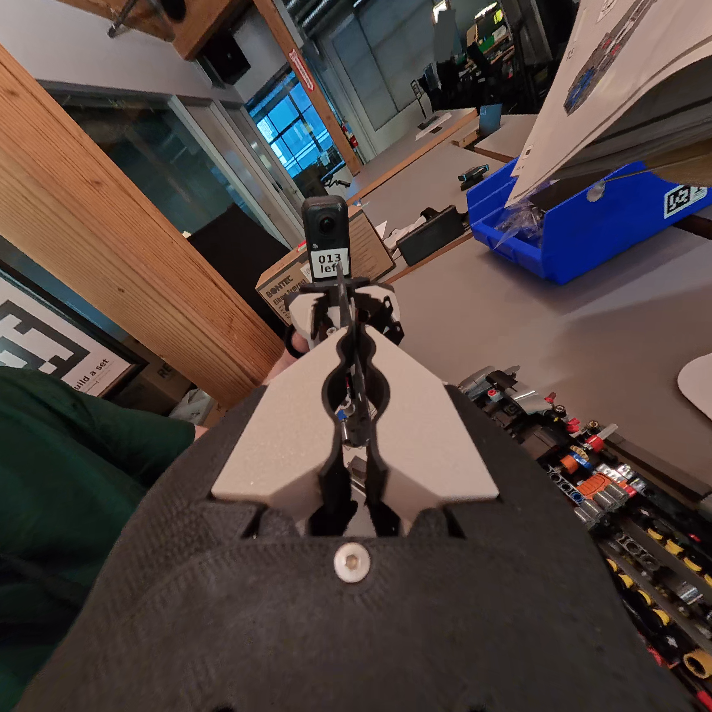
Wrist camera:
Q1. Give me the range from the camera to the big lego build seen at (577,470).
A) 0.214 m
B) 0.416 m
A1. A

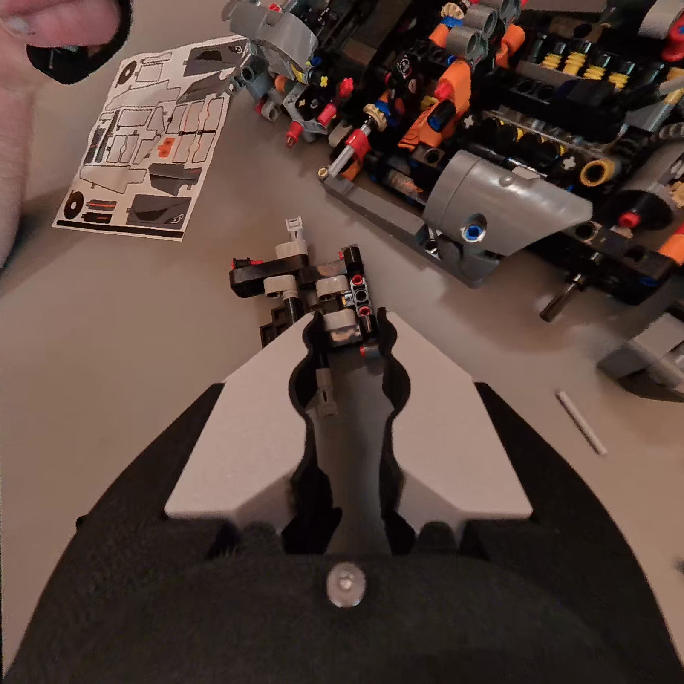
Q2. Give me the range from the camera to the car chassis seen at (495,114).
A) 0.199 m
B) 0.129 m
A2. B

